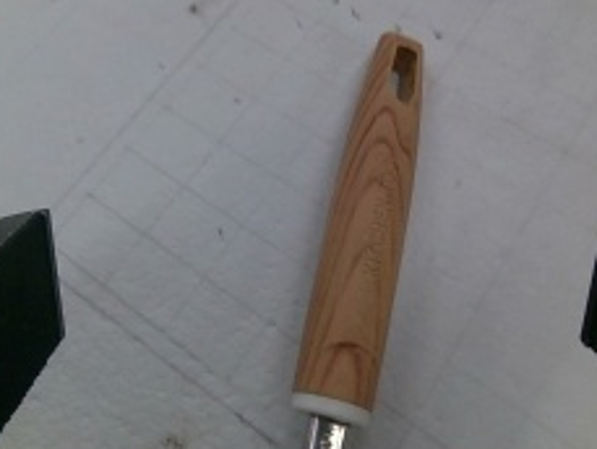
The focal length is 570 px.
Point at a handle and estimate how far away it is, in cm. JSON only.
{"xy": [368, 217], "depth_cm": 15.4}
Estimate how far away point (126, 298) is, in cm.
16.7
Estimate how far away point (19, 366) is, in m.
0.083
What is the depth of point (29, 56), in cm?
20.4
